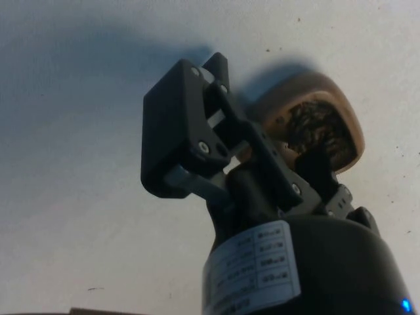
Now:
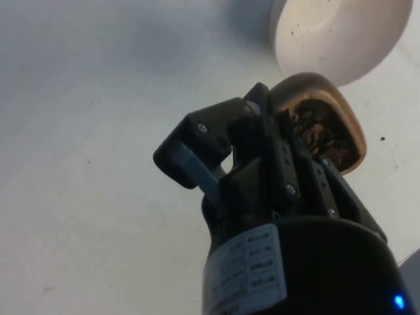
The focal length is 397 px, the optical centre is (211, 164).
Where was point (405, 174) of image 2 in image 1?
out of view
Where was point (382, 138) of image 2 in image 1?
out of view
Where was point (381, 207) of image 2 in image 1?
out of view
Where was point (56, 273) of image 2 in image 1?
[111, 274]
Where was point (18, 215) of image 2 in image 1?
[95, 192]
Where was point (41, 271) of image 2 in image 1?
[94, 267]
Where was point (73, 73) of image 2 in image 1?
out of view
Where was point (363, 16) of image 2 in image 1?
out of view
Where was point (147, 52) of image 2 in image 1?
out of view
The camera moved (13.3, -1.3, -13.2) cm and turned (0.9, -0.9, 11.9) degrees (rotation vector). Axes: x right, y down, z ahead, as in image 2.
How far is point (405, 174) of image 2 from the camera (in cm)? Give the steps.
In image 1: out of view, so can't triangulate
Depth by eye: about 57.1 cm
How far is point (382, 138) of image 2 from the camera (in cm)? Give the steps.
In image 1: out of view, so can't triangulate
Depth by eye: about 50.7 cm
